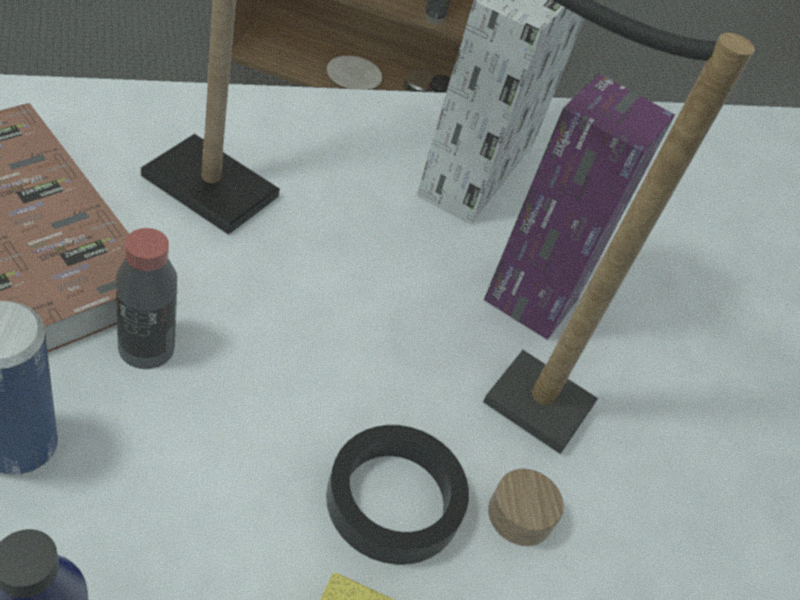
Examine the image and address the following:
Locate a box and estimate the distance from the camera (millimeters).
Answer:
(576, 202), 745 millimeters

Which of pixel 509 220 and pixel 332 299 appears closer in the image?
pixel 332 299

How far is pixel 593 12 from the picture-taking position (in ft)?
1.86

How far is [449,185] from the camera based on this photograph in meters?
0.91

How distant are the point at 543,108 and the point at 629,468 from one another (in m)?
0.39

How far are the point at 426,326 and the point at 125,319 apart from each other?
0.859 feet

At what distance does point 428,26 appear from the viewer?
2.13 m

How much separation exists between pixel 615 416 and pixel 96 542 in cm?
43.0

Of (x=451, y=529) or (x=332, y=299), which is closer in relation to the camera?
(x=451, y=529)

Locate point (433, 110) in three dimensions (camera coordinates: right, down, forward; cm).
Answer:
(3.7, -20.8, 103.9)

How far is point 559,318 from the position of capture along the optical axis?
32.75 inches

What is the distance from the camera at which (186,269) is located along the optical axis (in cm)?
81.8

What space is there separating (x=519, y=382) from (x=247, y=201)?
0.30 m

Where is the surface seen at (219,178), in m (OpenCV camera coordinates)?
(-0.167, -0.113, 0.875)

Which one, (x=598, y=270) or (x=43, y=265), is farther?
(x=43, y=265)

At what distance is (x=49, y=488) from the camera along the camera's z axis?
66.2 centimetres

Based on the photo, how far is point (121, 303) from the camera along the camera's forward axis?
693 mm

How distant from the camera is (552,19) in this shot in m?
0.78
